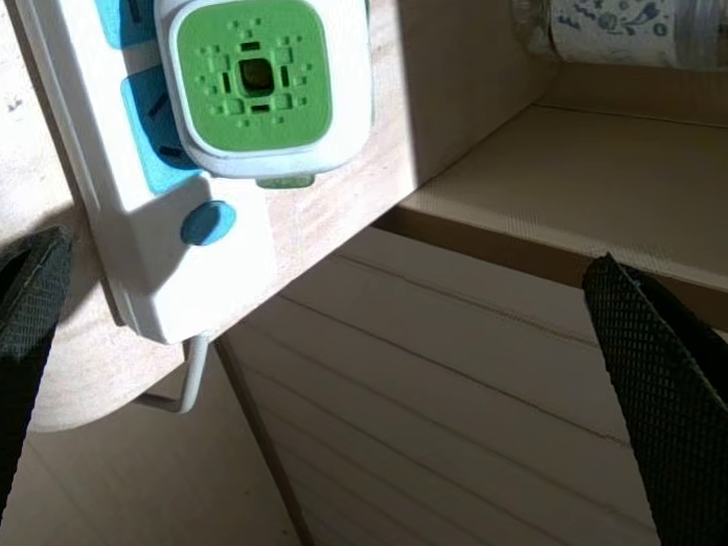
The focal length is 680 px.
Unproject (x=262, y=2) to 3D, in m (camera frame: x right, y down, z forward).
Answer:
(-0.023, -0.059, 0.147)

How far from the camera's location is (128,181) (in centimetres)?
17.6

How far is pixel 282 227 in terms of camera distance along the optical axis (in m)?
0.260

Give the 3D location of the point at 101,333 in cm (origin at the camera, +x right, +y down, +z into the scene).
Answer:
(-8.3, 1.9, 20.6)

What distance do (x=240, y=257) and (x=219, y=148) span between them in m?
0.061

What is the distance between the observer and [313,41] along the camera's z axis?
0.497ft

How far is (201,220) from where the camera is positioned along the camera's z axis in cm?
19.7

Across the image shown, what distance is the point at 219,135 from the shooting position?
16.4cm

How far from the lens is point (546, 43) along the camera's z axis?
350 millimetres

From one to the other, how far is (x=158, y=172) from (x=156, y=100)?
1.9 cm

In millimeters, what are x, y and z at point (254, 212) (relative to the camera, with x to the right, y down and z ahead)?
(-37, -20, 223)

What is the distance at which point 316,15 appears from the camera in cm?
14.8

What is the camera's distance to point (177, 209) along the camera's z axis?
193mm

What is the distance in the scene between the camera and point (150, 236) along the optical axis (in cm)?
18.7
